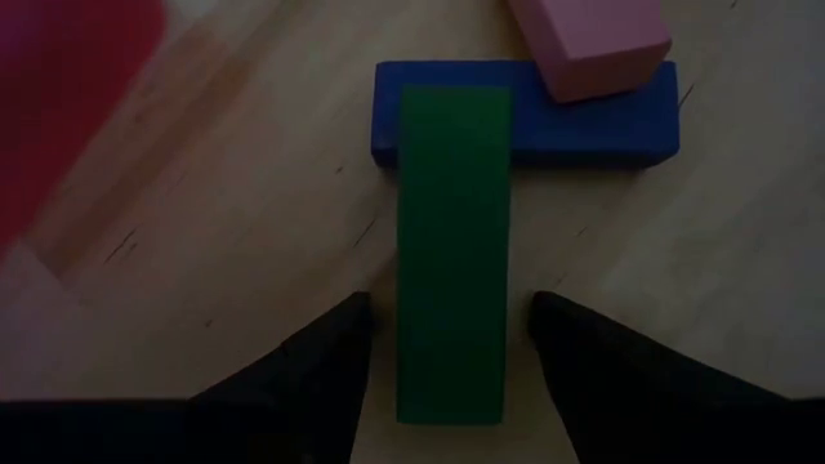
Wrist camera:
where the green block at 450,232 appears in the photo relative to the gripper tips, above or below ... above
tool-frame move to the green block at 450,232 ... 0.002m to the left, 0.025m up, 0.011m back
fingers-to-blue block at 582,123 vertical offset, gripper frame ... 0.046m up
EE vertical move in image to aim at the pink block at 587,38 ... up
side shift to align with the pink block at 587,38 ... 0.027m to the right
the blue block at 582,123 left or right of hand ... right
